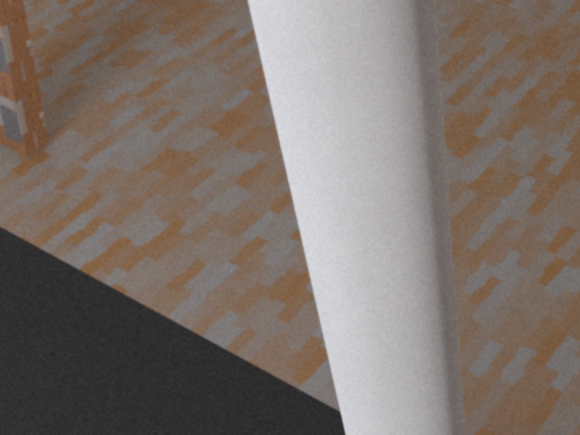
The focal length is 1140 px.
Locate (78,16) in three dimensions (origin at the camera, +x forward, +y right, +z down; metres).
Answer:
(2.532, -0.466, -0.444)

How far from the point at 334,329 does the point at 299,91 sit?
11.1 cm

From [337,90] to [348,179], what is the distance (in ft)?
0.109

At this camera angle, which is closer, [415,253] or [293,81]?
[293,81]

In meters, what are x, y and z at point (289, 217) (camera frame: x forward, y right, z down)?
(2.029, -0.001, -0.001)

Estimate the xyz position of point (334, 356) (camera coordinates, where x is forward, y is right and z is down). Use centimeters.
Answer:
(39.3, 1.5, 4.8)

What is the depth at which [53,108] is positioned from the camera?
7.463ft

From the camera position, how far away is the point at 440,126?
317 mm

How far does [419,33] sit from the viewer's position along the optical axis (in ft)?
0.929

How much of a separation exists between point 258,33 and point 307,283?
1618mm

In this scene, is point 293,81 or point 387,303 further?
point 387,303

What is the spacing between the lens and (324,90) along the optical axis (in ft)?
0.943

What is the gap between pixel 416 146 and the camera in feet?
1.013

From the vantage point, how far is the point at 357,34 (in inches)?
10.74

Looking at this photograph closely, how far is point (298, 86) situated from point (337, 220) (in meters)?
0.051

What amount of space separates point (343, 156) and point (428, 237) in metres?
0.049

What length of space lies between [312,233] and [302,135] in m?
0.045

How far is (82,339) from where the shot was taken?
2.833 ft

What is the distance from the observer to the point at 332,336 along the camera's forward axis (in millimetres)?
382

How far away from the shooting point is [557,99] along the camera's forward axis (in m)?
2.299
